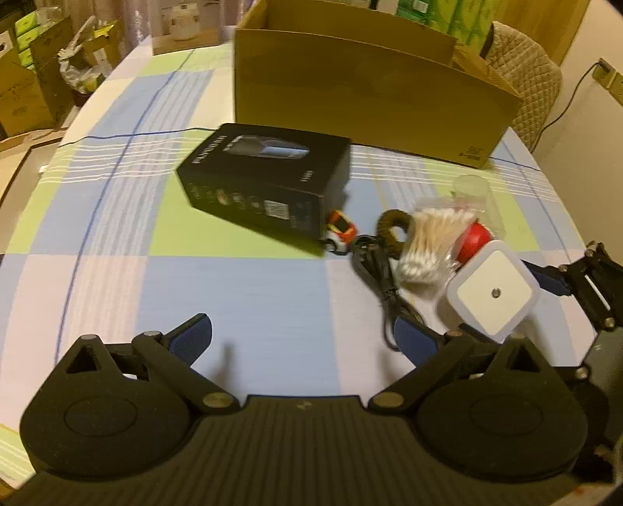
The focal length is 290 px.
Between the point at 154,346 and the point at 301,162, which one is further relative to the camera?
the point at 301,162

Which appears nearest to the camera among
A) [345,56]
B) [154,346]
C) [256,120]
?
[154,346]

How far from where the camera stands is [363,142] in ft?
1.040

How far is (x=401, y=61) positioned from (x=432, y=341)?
9.76 inches

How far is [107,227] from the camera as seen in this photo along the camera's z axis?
21.9 centimetres

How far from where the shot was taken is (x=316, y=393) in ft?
0.583

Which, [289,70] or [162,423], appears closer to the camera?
[162,423]

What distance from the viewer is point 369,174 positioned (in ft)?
0.977

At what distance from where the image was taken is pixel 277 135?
22.7 cm

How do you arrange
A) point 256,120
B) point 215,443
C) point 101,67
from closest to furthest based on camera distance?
point 215,443 < point 256,120 < point 101,67

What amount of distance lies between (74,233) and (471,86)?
0.422m

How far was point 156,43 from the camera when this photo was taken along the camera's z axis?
1.271ft

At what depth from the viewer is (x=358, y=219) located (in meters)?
0.262

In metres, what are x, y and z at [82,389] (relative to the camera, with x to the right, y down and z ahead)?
(-0.056, 0.036, 0.050)

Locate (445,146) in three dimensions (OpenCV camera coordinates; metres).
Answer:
(0.173, -0.124, 0.314)

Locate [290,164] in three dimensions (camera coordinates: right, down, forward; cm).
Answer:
(-1.0, -5.9, 20.2)

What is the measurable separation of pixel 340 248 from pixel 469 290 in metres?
0.106

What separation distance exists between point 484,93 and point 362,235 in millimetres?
219

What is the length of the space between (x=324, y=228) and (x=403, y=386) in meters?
0.157

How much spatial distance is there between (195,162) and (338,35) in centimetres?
33.2

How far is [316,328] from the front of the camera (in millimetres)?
202

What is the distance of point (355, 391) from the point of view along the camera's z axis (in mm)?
181
